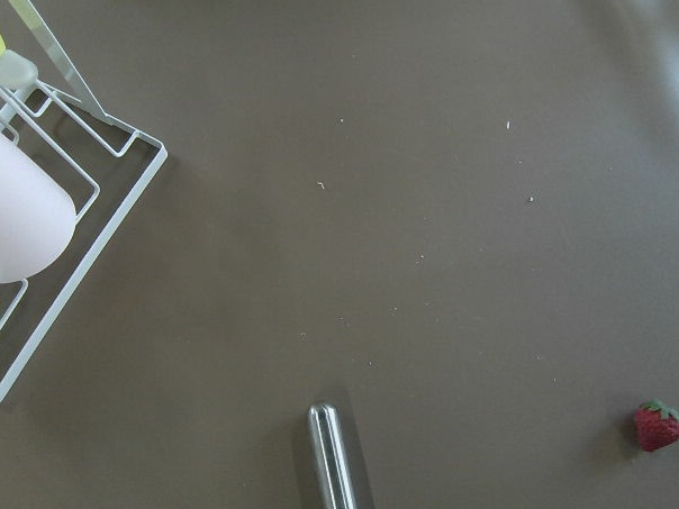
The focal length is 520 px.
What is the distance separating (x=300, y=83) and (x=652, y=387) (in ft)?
1.241

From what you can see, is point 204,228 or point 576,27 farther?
point 576,27

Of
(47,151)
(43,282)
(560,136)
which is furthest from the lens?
(560,136)

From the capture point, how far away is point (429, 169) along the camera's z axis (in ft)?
1.460

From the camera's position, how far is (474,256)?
425 mm

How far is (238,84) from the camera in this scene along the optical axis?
45.4 cm

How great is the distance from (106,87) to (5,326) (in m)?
0.211

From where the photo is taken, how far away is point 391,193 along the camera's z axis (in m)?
0.436

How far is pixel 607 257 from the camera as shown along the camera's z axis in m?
0.434

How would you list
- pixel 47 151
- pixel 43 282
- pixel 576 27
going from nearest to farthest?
pixel 43 282
pixel 47 151
pixel 576 27

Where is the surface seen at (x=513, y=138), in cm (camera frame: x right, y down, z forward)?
(15.2, -10.1, 45.9)

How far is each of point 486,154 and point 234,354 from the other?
0.268m

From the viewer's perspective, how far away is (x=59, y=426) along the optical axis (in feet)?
1.195

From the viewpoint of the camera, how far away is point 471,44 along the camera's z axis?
48.5 centimetres

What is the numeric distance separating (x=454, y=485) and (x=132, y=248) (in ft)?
0.979

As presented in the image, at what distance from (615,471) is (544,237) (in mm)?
184

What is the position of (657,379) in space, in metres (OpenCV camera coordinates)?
(0.247, 0.097, 0.407)

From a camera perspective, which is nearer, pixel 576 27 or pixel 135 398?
pixel 135 398

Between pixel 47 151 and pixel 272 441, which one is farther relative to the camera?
pixel 47 151

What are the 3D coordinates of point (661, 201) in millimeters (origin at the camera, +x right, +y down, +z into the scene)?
(278, -46, 453)

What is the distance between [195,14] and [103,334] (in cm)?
29.3

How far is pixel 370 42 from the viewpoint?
47.7 cm

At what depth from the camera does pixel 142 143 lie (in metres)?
0.428
